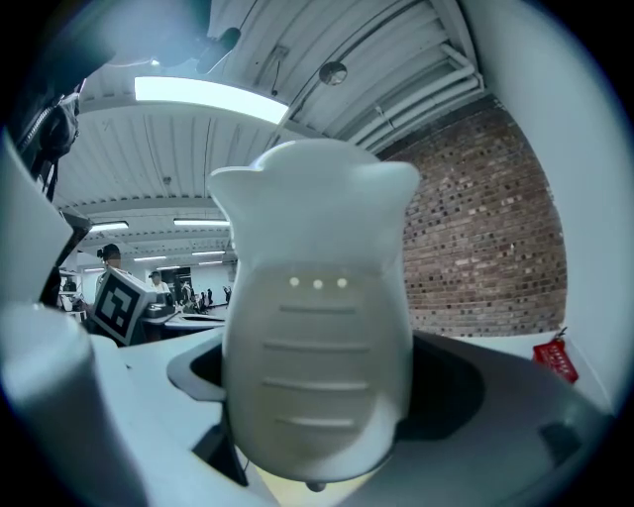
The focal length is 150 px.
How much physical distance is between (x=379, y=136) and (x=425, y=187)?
69.0 cm

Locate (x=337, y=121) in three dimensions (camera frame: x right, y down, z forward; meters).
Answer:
(0.204, -1.524, 1.367)

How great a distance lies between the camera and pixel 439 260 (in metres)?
1.18

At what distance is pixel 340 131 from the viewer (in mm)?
1515

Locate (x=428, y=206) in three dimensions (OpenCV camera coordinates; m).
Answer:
(1.045, -0.461, 1.211)

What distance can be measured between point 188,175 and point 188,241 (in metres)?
2.90

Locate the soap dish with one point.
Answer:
(317, 327)

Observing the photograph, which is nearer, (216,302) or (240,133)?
(240,133)

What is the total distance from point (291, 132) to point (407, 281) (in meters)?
1.96

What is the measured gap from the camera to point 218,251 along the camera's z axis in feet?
14.30

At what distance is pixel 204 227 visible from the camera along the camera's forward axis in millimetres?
3112

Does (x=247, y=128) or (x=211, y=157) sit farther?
(x=211, y=157)

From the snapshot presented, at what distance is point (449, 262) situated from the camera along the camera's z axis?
1.10m

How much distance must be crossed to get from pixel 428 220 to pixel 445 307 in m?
0.85

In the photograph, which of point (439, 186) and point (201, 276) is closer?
point (439, 186)

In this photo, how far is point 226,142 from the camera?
131.1cm

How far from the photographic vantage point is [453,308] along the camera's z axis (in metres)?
1.06

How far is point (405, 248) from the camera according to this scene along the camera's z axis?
4.681 feet
